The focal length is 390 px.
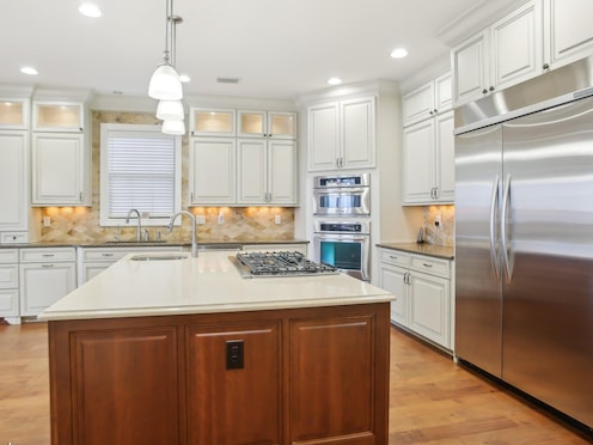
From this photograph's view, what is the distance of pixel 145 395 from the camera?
156 centimetres

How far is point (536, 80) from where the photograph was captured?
2.41 metres

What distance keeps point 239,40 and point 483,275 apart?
2688 millimetres

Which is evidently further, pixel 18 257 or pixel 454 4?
pixel 18 257

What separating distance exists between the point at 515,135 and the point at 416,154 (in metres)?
1.61

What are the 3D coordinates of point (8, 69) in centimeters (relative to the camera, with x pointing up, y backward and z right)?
(156, -376, -293)

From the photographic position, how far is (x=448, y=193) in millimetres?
3660

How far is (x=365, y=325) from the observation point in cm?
178

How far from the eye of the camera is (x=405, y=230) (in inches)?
176

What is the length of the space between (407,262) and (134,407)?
290 centimetres

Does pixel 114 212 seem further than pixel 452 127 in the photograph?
Yes

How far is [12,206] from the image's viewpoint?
4.26 m

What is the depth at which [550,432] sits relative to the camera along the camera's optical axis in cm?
228

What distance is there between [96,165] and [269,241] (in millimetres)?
2414

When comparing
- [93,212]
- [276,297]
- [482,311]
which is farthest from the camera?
[93,212]

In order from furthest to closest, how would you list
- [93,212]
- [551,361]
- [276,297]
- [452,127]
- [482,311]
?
[93,212] → [452,127] → [482,311] → [551,361] → [276,297]

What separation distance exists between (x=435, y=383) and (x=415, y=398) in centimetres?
33

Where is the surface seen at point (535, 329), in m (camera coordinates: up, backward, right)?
(-0.65, -2.44, 1.45)

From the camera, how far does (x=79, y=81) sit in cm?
419

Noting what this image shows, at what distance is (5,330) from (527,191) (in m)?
4.93

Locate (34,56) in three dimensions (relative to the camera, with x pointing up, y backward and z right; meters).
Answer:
(1.55, -3.46, -2.45)

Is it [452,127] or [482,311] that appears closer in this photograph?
[482,311]

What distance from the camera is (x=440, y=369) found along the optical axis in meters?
3.17
